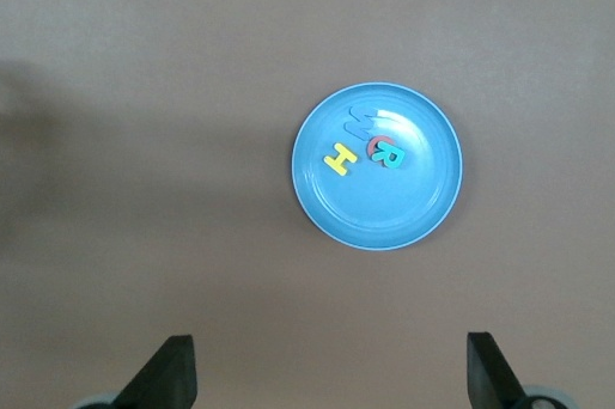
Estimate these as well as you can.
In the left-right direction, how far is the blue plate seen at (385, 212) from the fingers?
Right: 0.042 meters
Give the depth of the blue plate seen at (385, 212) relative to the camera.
~0.560 meters
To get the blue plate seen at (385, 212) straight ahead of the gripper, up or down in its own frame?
Down
